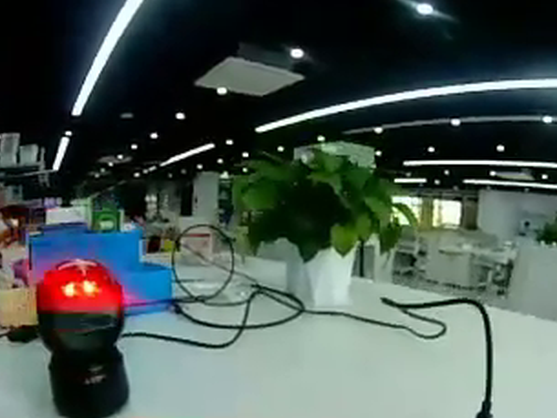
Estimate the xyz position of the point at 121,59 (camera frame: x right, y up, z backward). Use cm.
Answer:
(-186.3, 185.3, -408.3)

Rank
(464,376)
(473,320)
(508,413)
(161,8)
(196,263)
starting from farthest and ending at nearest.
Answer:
(161,8) → (196,263) → (473,320) → (464,376) → (508,413)

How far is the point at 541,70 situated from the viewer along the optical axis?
3.124 meters

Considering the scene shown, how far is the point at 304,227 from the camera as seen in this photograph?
724 millimetres

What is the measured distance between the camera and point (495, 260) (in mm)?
3555

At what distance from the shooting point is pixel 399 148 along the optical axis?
5.601 metres

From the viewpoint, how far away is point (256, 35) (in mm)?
3693

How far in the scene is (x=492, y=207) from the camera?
4.795 meters

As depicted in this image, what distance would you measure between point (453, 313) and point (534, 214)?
5.096m

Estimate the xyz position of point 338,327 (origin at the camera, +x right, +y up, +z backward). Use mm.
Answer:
(95, -187, -588)

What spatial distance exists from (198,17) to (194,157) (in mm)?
2972

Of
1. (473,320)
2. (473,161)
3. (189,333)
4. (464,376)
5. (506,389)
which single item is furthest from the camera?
(473,161)

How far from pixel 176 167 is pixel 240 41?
2.856 m

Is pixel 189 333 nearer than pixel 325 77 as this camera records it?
Yes

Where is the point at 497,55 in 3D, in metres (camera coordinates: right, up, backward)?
(2.005, 1.662, -3.190)

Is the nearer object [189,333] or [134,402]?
[134,402]

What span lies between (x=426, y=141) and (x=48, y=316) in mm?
5694

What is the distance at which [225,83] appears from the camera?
14.439 ft

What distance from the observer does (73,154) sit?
20.774 ft

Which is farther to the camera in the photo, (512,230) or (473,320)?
(512,230)

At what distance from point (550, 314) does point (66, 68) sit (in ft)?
16.415

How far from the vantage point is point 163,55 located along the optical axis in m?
4.113

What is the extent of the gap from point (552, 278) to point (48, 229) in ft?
3.433
